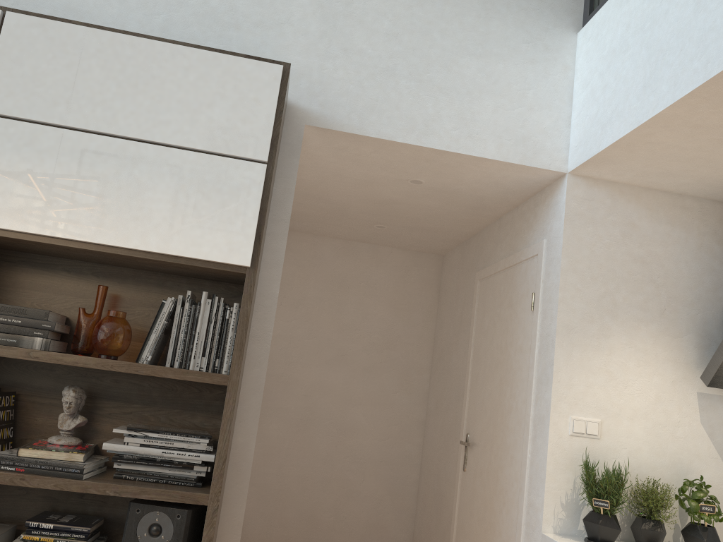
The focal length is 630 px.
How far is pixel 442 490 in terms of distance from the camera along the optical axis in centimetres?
392

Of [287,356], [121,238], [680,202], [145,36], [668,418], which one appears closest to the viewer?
[121,238]

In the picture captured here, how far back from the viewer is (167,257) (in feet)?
7.15

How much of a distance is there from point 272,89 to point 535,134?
1.24m

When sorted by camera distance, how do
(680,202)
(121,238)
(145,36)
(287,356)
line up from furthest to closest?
(287,356) > (680,202) > (145,36) > (121,238)

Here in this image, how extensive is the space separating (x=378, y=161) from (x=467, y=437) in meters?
1.68

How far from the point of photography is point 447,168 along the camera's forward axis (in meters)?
2.97

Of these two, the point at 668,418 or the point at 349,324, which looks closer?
the point at 668,418

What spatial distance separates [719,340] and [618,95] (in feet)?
3.99

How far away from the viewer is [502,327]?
3332 millimetres

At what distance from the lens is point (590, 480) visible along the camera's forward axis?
2.49 meters

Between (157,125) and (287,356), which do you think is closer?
(157,125)

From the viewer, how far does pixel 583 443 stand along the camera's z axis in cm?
264

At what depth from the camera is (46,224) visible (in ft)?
6.94

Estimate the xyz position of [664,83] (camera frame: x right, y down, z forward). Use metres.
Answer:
(1.05, -0.65, 2.18)

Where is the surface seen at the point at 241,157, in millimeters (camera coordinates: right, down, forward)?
(-437, -411, 2272)

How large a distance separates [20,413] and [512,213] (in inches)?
99.3

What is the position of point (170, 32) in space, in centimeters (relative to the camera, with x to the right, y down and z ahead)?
(-81, -101, 265)

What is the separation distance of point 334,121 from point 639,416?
1.83m

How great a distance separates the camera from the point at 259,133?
7.50 ft

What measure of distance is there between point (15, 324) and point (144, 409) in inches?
21.8

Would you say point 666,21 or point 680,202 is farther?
point 680,202

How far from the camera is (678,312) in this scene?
2808 mm
